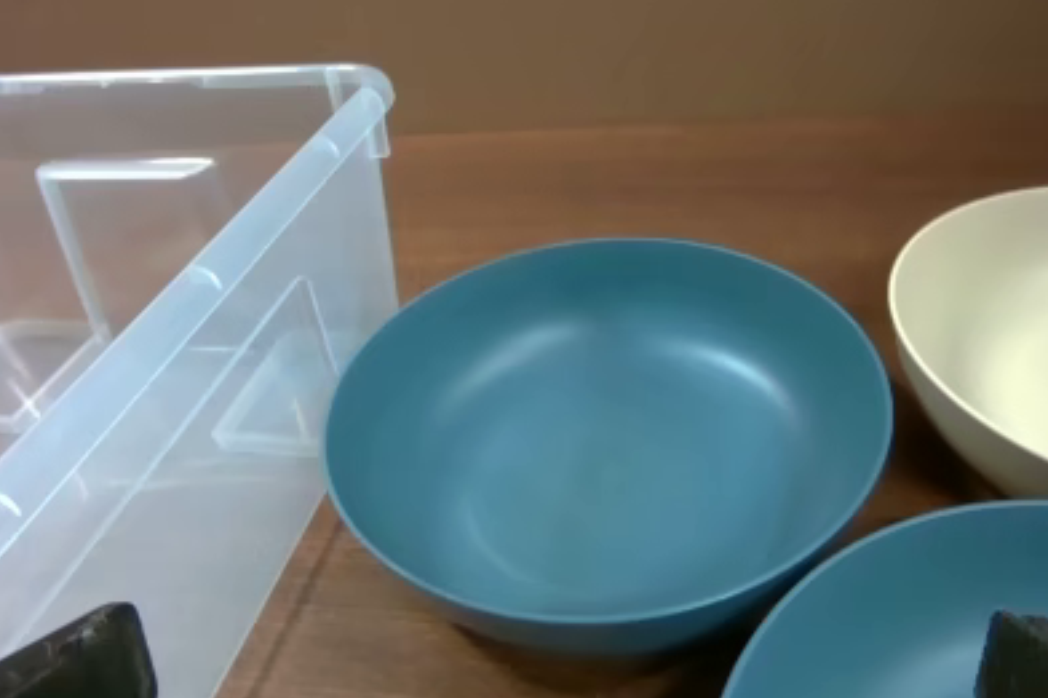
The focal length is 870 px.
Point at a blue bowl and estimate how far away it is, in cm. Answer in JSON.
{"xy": [610, 413], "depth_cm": 36.9}
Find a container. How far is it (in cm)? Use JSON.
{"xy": [100, 236], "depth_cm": 40.8}
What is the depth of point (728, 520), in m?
0.317
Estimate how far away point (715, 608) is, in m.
0.236
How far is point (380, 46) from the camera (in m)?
0.602
